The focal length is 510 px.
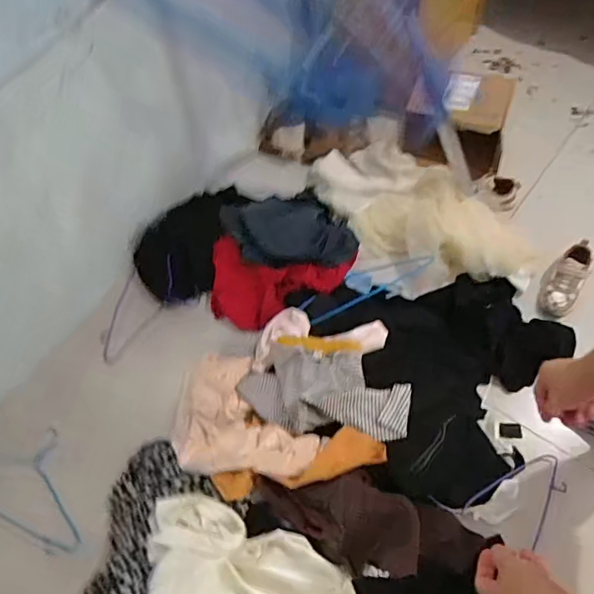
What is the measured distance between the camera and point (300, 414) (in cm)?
104.7

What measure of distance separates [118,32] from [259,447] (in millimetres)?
935

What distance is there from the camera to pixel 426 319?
1221 millimetres

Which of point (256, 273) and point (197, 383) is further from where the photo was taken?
point (256, 273)

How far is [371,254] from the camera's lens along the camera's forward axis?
1.396 meters

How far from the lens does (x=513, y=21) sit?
1.585 meters

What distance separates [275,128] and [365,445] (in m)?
0.894

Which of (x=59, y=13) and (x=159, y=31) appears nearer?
(x=59, y=13)

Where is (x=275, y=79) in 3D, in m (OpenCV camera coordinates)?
(-0.055, -0.567, 1.367)

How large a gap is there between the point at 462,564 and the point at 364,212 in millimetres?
842

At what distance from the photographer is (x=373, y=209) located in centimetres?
133.5

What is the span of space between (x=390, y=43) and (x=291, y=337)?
0.758 m

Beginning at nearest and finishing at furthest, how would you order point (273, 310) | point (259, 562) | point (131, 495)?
point (259, 562) < point (131, 495) < point (273, 310)

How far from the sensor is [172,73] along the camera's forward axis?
1.281m

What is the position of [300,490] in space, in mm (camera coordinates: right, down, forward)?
(7, 398, 1028)

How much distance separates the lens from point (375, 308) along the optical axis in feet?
3.983

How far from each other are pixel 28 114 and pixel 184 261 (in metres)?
0.462

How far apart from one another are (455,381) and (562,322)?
0.307 meters

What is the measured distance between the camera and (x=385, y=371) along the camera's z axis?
1.156m

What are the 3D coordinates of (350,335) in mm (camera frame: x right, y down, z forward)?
(119, 86, 1120)

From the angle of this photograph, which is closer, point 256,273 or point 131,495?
point 131,495

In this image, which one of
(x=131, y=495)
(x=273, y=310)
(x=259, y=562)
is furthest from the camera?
(x=273, y=310)

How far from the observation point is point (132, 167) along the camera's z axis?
52.22 inches
